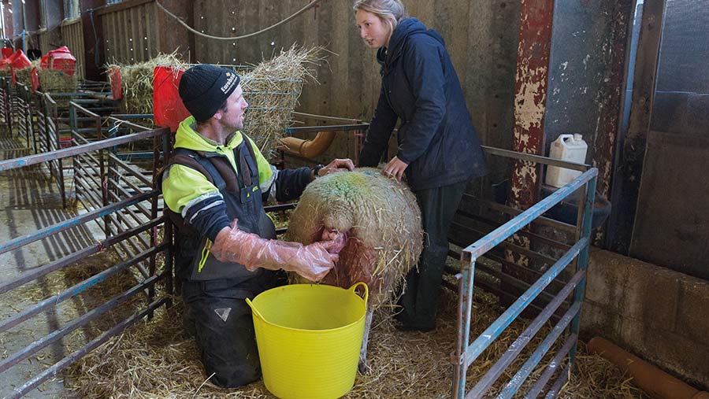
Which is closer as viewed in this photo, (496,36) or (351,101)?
(496,36)

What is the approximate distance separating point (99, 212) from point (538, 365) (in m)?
2.58

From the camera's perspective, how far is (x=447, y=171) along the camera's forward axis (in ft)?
11.0

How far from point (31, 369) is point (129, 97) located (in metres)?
5.09

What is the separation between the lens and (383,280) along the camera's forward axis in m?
2.87

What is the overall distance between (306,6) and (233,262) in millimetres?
3666

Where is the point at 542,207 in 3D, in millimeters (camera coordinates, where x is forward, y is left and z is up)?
(2398, -799, -33)

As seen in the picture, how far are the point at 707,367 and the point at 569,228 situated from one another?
41.4 inches

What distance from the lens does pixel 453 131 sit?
11.0ft

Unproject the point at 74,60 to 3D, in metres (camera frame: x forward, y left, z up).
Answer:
(10.16, 5.05, 2.51)

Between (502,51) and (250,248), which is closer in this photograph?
(250,248)

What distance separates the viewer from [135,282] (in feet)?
14.7

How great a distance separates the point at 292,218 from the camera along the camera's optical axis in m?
2.99

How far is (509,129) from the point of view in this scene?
4086 millimetres

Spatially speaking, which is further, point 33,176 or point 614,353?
point 33,176

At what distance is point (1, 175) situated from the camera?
28.2 feet

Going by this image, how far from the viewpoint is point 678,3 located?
10.6 ft

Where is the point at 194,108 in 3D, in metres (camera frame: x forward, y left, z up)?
(2.88, 0.82, 0.46)

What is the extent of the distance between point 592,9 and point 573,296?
178 cm

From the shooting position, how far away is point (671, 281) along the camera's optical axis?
321 cm

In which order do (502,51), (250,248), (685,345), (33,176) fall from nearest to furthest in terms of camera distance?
(250,248), (685,345), (502,51), (33,176)

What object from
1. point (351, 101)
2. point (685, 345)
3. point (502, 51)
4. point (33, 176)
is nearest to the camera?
point (685, 345)

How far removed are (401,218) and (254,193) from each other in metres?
0.84
